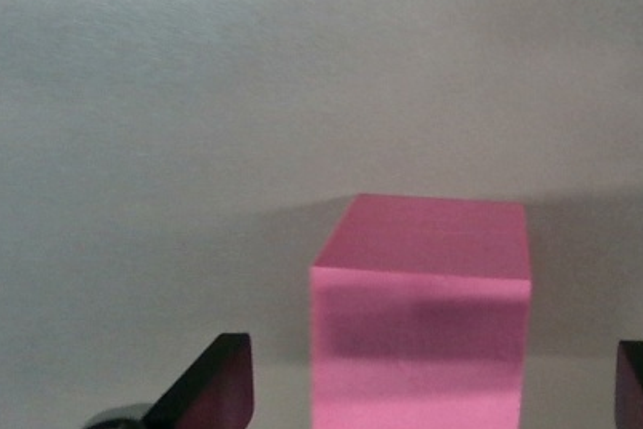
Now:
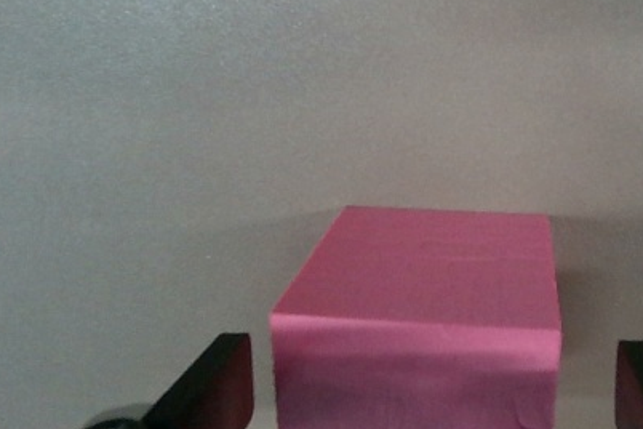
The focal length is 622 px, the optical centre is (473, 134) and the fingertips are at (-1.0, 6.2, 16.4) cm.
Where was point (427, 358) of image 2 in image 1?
[430, 301]
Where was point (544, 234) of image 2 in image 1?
[520, 217]
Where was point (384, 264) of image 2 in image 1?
[395, 236]
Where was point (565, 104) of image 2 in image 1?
[538, 114]
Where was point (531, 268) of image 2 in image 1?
[510, 240]
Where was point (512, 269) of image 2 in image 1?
[495, 240]
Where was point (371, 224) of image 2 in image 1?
[381, 207]
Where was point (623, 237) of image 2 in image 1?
[582, 222]
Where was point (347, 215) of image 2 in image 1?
[361, 200]
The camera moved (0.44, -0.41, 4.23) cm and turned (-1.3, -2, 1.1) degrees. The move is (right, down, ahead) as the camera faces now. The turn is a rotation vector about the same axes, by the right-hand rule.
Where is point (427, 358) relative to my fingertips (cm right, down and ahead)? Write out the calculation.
Same point in image 1: (430, 301)
Lens distortion: small
With the camera's turn undone = (430, 301) rotated by (1.3, 2, -1.1) degrees = (455, 286)
Shift in y = 286 − 358 = -72 px
Pixels from centre = 286 − 134 = 152 px
Depth = (focal length × move down − pixels from centre × move ahead) ÷ shift = (622 × (-0.41) − 152 × 4.23) ÷ (-72) = (-255.02 − 642.96) ÷ (-72) = -897.98 ÷ (-72) = 12.5 cm
Right of the camera = (x − centre x) × depth ÷ focal length = (427 − 473) × 12.5 ÷ 622 = -0.9 cm
Down from the camera = (y − centre y) × depth ÷ focal length = (358 − 134) × 12.5 ÷ 622 = 4.5 cm
From the fingertips = (right, down, depth) − fingertips = (-0.9, 4.5, 12.5) − (-1.0, 6.2, 16.4) = (0.1, -1.7, -3.9) cm
Would the fingertips close on that exact spot? no
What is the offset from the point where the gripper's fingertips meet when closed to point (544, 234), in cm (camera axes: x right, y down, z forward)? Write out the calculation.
Same point in image 1: (520, 217)
Lens distortion: small
With the camera's turn undone = (520, 217) rotated by (1.3, 2, -1.1) degrees = (543, 202)
Shift in y = 202 − 234 = -32 px
Pixels from centre = 202 − 134 = 68 px
Depth = (focal length × move down − pixels from centre × move ahead) ÷ shift = (622 × (-0.41) − 68 × 4.23) ÷ (-32) = (-255.02 − 287.64) ÷ (-32) = -542.66 ÷ (-32) = 17.0 cm
Right of the camera = (x − centre x) × depth ÷ focal length = (544 − 473) × 17.0 ÷ 622 = 1.9 cm
Down from the camera = (y − centre y) × depth ÷ focal length = (234 − 134) × 17.0 ÷ 622 = 2.7 cm
From the fingertips = (right, down, depth) − fingertips = (1.9, 2.7, 17.0) − (-1.0, 6.2, 16.4) = (2.9, -3.5, 0.6) cm
Would the fingertips close on that exact spot? no
